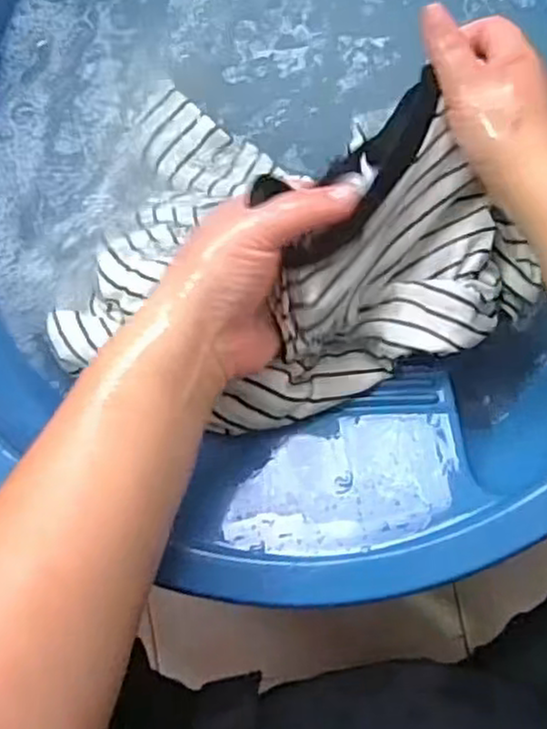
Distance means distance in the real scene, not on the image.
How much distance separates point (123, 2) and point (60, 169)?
0.118 meters

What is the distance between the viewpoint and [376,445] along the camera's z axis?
0.391 m

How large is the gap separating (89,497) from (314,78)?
11.88 inches

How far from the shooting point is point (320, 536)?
0.370 metres

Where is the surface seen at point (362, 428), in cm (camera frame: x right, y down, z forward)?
(4.9, 3.4, 39.6)

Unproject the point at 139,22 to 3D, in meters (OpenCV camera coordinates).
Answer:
(-0.087, -0.222, 0.452)

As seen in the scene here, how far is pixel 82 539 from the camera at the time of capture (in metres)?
0.281

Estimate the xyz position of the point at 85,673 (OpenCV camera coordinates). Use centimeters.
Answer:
(-6.8, 11.2, 27.7)

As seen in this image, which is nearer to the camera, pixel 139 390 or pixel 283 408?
pixel 139 390

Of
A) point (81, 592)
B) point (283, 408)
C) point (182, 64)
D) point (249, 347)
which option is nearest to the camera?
point (81, 592)

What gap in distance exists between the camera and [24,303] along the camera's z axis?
44.3cm

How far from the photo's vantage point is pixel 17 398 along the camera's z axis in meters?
0.414

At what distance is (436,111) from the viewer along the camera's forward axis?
15.06 inches

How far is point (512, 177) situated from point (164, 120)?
22.2 cm

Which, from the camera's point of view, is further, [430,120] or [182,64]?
[182,64]

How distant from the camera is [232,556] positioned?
36.6cm

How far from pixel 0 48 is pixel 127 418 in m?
0.296

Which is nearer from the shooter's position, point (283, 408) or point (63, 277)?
point (283, 408)

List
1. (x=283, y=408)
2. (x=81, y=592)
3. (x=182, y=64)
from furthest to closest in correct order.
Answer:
1. (x=182, y=64)
2. (x=283, y=408)
3. (x=81, y=592)

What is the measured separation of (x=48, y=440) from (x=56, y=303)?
16.3 cm

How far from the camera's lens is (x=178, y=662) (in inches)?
28.51

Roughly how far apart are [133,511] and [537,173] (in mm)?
250

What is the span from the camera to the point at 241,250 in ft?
1.033
